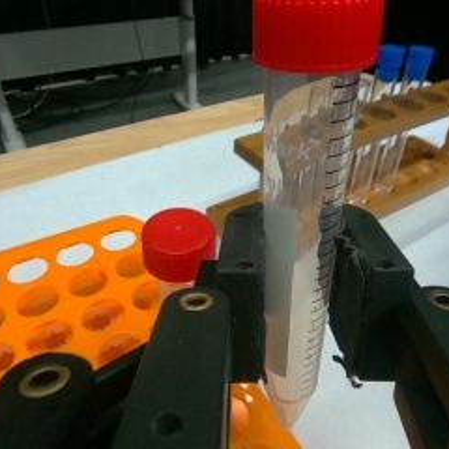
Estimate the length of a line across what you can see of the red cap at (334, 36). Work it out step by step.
True size ≈ 2.0 cm
Endpoints: (253, 36), (380, 36)
Size in pixels = 380 − 253 = 127 px
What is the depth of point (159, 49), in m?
1.720
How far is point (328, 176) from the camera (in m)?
0.068
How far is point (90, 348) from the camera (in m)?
0.165
